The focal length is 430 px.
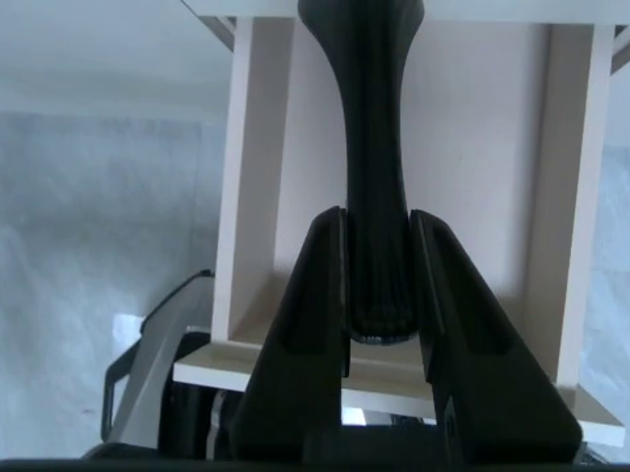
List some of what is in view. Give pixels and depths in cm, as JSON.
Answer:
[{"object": "black utensil", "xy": [369, 79], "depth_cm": 15.6}, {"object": "drawer", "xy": [257, 197], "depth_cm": 49.4}]

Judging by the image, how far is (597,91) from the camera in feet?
1.23

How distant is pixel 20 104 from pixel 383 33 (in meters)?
0.91

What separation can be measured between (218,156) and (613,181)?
0.84 m

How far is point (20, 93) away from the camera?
0.76 m

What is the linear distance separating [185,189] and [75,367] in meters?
0.52

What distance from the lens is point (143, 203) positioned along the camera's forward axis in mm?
1058

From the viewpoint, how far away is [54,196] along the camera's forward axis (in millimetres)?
1090

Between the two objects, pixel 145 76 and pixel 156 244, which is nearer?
pixel 145 76

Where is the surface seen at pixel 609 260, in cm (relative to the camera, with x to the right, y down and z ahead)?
(58.9, 4.9, 81.0)

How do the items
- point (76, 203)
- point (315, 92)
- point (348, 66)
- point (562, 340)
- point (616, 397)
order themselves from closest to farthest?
point (348, 66) < point (562, 340) < point (315, 92) < point (616, 397) < point (76, 203)

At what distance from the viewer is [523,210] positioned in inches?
19.84

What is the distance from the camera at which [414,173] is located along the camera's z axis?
0.53 m

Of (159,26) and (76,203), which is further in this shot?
(76,203)

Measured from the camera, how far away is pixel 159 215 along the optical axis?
1.05 metres

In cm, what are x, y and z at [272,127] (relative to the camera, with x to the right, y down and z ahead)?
(-5.0, -13.1, 52.0)

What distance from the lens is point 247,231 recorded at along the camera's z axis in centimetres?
47.3

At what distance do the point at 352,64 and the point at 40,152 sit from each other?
115.6cm
